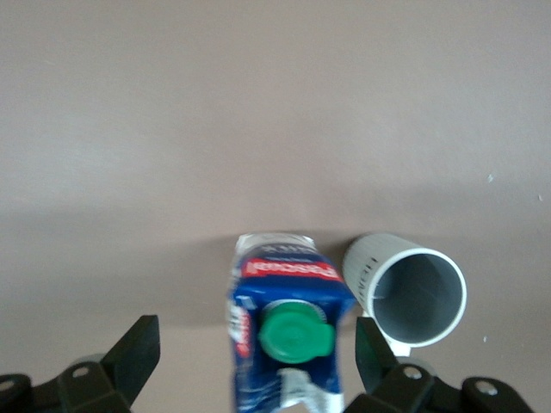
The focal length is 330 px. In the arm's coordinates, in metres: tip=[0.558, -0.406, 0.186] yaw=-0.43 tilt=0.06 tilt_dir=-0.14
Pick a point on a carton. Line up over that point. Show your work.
Carton: at (284, 336)
Where the gripper would land: (257, 334)
Offset right in the picture ≈ 0.013 m
Offset up in the picture ≈ 0.000 m
Picture right, in the arm's axes = (cos(yaw), sin(yaw)) = (cos(-0.43), sin(-0.43)) = (0.909, -0.417)
Picture up, in the arm's axes = (-sin(yaw), cos(yaw)) = (0.417, 0.909)
Move = offset right × picture right + offset up × picture up = 0.013 × (0.909, -0.417) + 0.000 × (0.417, 0.909) = (0.012, -0.005) m
Goal = tip + move = (0.558, -0.406) + (0.012, -0.005) = (0.570, -0.411) m
Distance to move = √(0.012² + (-0.005)²) = 0.013 m
Already lined up (within 0.02 m)? 0.013 < 0.02, so yes
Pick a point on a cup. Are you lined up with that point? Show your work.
Cup: at (417, 297)
Where the gripper would land: (257, 334)
Offset right in the picture ≈ 0.152 m
Offset up in the picture ≈ -0.035 m, after correcting for the viewing angle (in raw pixels, the point is above the landing spot)
Picture right, in the arm's axes = (cos(yaw), sin(yaw)) = (cos(-0.43), sin(-0.43)) = (0.909, -0.417)
Picture up, in the arm's axes = (-sin(yaw), cos(yaw)) = (0.417, 0.909)
Move = offset right × picture right + offset up × picture up = 0.152 × (0.909, -0.417) + (-0.035) × (0.417, 0.909) = (0.124, -0.095) m
Goal = tip + move = (0.558, -0.406) + (0.124, -0.095) = (0.682, -0.501) m
Distance to move = √(0.124² + (-0.095)²) = 0.156 m
Lined up (within 0.02 m)? 0.156 ≥ 0.02, so no
